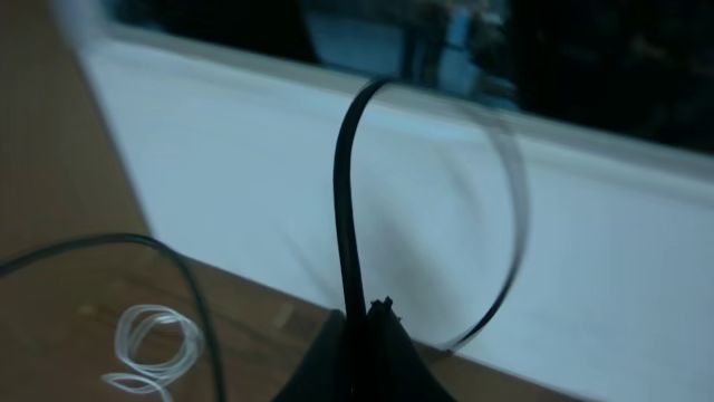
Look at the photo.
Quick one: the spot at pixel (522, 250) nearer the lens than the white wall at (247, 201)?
yep

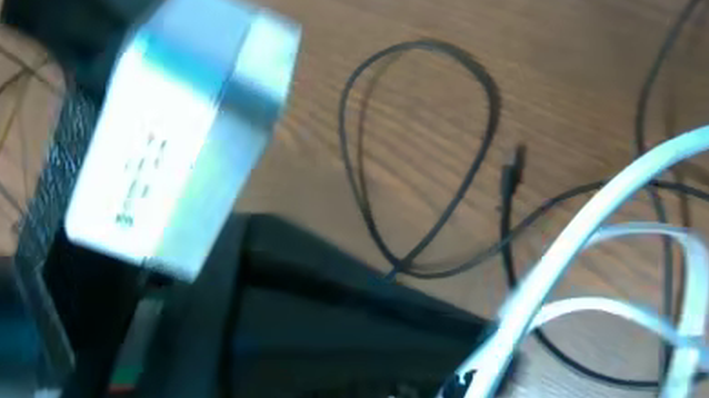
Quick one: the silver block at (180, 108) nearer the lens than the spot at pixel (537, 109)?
yep

